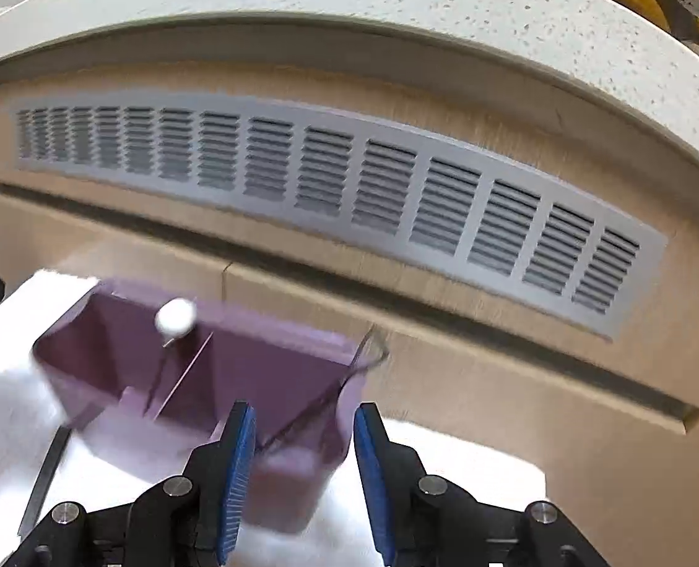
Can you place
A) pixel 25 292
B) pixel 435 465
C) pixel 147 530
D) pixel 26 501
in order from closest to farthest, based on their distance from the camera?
pixel 147 530 → pixel 26 501 → pixel 435 465 → pixel 25 292

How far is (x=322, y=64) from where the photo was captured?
0.631 feet

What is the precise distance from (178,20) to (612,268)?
0.31 m

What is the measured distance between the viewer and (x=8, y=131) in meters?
0.28

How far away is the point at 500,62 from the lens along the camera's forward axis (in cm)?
16.1

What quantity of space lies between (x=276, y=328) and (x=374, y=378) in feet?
0.35

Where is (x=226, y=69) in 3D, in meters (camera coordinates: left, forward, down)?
(0.073, 0.205, -0.138)

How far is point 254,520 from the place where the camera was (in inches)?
7.84

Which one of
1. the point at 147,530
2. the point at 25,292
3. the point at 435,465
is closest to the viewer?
the point at 147,530

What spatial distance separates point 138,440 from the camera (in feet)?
0.55

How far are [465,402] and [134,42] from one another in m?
0.37

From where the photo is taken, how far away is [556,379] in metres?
0.25

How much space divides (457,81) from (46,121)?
0.36 m

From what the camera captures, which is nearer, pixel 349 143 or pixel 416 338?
pixel 349 143

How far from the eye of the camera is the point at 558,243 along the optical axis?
0.20 meters

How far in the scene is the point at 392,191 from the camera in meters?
0.22

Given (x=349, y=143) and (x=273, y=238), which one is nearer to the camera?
(x=349, y=143)

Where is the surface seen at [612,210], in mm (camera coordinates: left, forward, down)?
(-155, 181, -45)

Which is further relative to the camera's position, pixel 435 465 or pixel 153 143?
pixel 435 465

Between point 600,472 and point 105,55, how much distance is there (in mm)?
559

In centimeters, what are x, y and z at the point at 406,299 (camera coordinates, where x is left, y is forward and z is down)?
(-4.1, 27.4, 1.1)

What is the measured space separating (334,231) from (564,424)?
23.7 centimetres

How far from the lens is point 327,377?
8.57 inches
